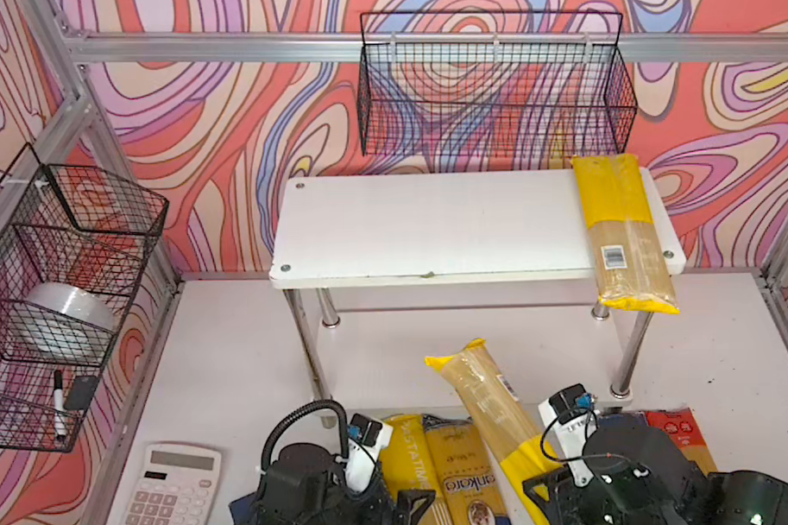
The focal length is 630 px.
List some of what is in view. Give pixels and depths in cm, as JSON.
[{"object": "clear yellow spaghetti bag", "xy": [630, 262], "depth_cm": 72.7}, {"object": "white pink calculator", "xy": [170, 508], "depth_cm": 90.4}, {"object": "silver tape roll", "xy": [58, 298], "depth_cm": 75.2}]
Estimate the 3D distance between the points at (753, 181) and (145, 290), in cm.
114.3
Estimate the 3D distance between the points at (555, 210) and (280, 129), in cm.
50.1
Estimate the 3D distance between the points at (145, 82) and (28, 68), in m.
0.15
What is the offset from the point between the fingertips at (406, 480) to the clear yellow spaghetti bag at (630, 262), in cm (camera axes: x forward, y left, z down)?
-12.0, -26.6, -27.7
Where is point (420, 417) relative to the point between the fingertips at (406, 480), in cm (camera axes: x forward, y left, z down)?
15.8, -1.3, -6.4
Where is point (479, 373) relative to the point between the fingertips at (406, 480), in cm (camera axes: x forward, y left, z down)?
-11.0, -9.2, -15.0
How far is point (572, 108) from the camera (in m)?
1.03
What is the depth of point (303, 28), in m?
0.93
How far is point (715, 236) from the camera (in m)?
1.24
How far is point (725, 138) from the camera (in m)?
1.07
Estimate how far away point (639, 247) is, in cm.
74.3
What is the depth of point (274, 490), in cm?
65.4
